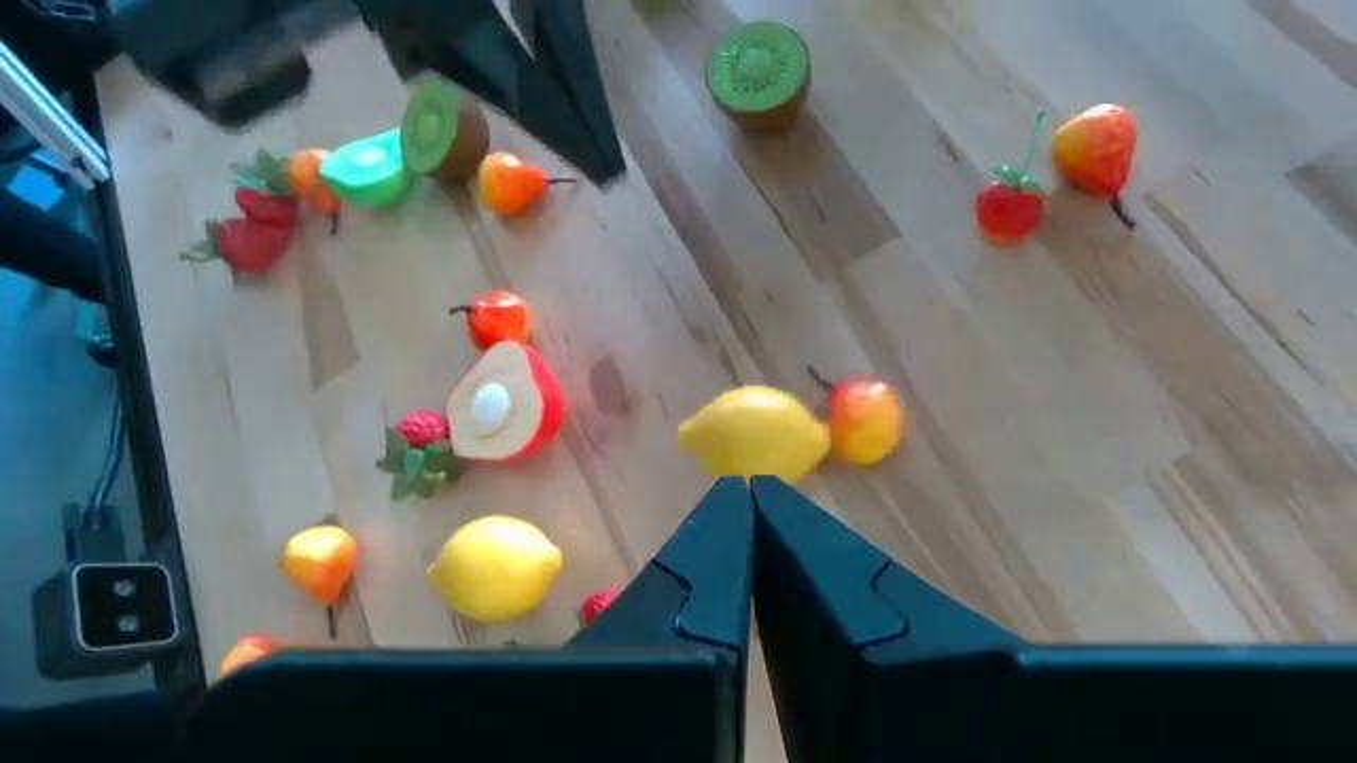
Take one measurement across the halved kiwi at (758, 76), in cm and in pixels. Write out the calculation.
Real size ≈ 4.8 cm
Edge pixels: (707, 76), (808, 76)
Size in the image = 808 - 707 = 101 px
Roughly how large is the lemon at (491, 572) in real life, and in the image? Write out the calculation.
Real size ≈ 4.6 cm
Edge pixels: (455, 609), (536, 528)
Size in the image = √((536 - 455)² + (609 - 528)²) = 115 px
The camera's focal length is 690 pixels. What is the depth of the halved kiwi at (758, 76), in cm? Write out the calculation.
Distance = focal length × real size / size in the image = 690 × 4.8 / 101 = 32.8 cm
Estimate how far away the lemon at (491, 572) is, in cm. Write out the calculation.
Distance = focal length × real size / size in the image = 690 × 4.6 / 115 = 27.6 cm
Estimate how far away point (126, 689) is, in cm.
33.4
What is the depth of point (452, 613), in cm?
31.6
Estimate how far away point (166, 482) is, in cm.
38.2
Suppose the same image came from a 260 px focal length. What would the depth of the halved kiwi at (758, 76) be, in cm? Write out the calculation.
Distance = focal length × real size / size in the image = 260 × 4.8 / 101 = 12.4 cm
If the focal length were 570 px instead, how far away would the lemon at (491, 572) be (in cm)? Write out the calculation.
Distance = focal length × real size / size in the image = 570 × 4.6 / 115 = 22.8 cm
